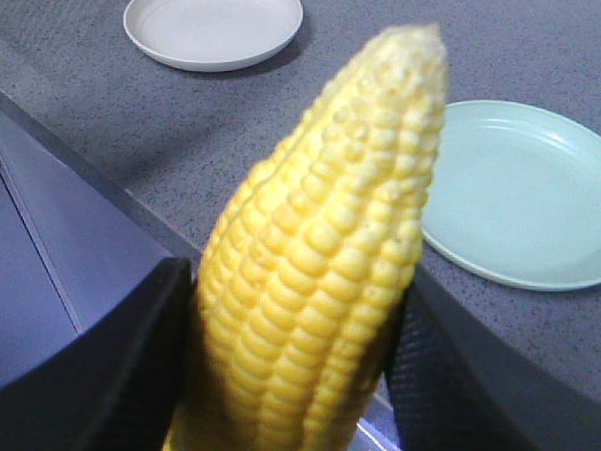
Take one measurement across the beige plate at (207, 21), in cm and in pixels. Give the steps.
Physical size ≈ 20.7 cm
Opposite edges: (122, 21), (302, 21)
Size in pixels = 302 - 122 = 180 px
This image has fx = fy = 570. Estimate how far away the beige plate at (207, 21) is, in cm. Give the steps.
Distance = focal length * physical size / size in pixels = 570 * 20.7 / 180 = 65.5 cm
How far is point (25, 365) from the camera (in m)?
1.099
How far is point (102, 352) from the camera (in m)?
0.080
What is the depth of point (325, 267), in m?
0.094
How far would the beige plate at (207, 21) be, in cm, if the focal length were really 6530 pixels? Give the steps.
Distance = focal length * physical size / size in pixels = 6530 * 20.7 / 180 = 751.0 cm
